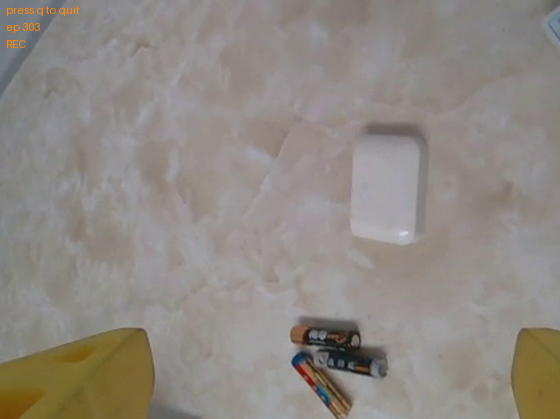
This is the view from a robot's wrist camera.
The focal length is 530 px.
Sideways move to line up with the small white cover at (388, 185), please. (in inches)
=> The lateral shift required before the jaws line up with the small white cover at (388, 185) is 1.1 inches right.
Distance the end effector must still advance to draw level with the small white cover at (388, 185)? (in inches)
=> Along where the gripper points, the separation between its tips and the small white cover at (388, 185) is 6.3 inches.
